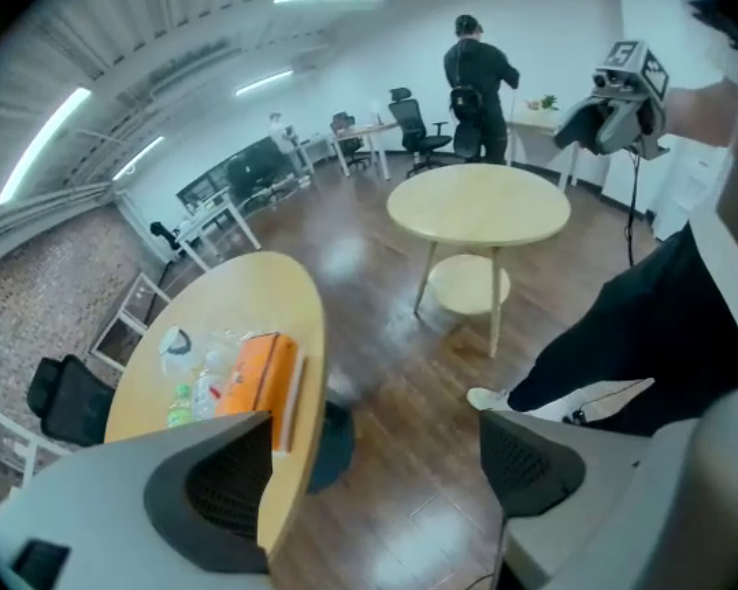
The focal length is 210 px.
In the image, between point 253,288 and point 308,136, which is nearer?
point 253,288

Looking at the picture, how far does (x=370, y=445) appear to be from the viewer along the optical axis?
810mm

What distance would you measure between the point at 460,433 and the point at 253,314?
915 mm

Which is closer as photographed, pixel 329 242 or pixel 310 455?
pixel 310 455

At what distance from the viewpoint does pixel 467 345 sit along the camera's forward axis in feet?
3.27

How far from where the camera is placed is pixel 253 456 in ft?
0.20

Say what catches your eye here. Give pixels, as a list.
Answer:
- person [478,78]

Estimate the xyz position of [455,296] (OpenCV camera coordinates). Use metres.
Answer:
(0.388, 0.003, 0.886)

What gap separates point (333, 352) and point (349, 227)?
1.44 meters

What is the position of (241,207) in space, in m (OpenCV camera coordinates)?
(-3.316, -2.313, 4.776)

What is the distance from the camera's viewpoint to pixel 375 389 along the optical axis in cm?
98.7

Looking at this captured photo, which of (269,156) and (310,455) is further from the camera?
(269,156)

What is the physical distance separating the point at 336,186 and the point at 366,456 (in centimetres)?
368.8

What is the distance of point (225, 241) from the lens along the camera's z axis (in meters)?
3.48

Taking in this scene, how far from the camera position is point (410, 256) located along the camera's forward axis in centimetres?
158.8

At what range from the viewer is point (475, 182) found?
25.98 inches

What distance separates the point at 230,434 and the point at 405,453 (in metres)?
0.97

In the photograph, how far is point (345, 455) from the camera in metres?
0.80
